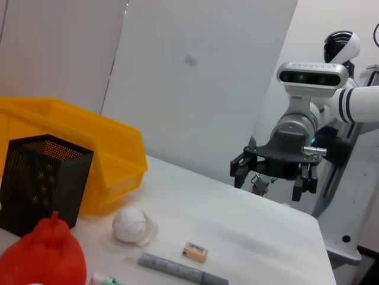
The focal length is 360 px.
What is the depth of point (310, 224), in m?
0.787
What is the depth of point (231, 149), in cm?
92.9
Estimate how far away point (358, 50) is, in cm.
194.7
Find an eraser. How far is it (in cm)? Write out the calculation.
Location: (195, 252)
Endpoints: (184, 248), (206, 257)
Size in the image = sqrt((206 - 184)^2 + (257 - 248)^2) = 24 px
Physical size ≈ 3.2 cm
Depth = focal length * physical size / size in the image = 360 * 3.2 / 24 = 48.0 cm
